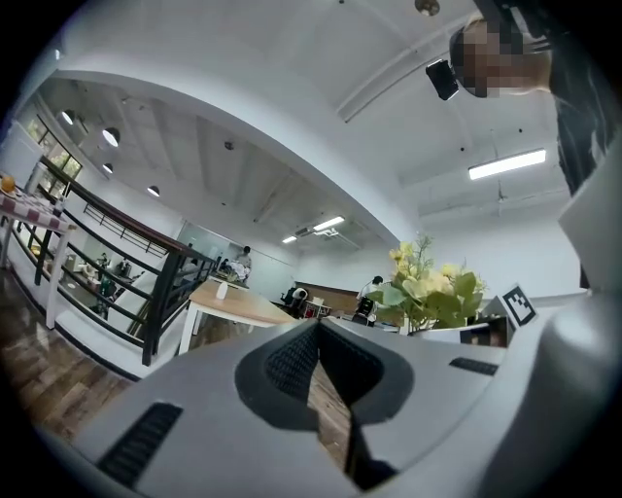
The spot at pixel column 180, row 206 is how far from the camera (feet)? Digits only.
15.7

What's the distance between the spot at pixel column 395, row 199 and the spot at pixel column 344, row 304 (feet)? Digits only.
10.7

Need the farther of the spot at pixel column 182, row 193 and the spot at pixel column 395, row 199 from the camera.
spot at pixel column 182, row 193

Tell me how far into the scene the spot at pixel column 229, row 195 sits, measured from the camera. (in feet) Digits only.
16.2

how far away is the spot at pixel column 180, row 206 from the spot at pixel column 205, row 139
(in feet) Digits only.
12.4

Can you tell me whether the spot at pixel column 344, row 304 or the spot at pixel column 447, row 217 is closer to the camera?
spot at pixel column 447, row 217

